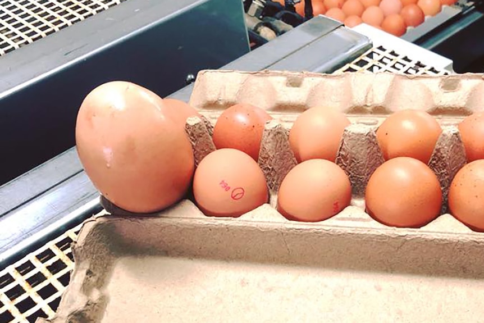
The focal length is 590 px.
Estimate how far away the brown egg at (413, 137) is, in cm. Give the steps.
Edge pixels: (376, 132), (441, 132)
Actual size ≈ 3.9 cm
Apparent size = 441 - 376 = 65 px
Depth = focal length × actual size / apparent size = 590 × 3.9 / 65 = 35.4 cm
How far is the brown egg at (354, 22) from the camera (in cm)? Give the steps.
Edge pixels: (344, 24), (361, 18)
Actual size ≈ 2.4 cm
Apparent size = √((361 - 344)² + (24 - 18)²) = 18 px
Depth = focal length × actual size / apparent size = 590 × 2.4 / 18 = 78.7 cm
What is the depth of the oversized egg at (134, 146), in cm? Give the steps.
Edge pixels: (132, 82), (132, 212)
Actual size ≈ 7.4 cm
Apparent size = 212 - 82 = 130 px
Depth = focal length × actual size / apparent size = 590 × 7.4 / 130 = 33.6 cm
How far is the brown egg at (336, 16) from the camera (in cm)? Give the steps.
Edge pixels: (327, 10), (345, 18)
Actual size ≈ 2.7 cm
Apparent size = √((345 - 327)² + (18 - 10)²) = 20 px
Depth = focal length × actual size / apparent size = 590 × 2.7 / 20 = 79.7 cm
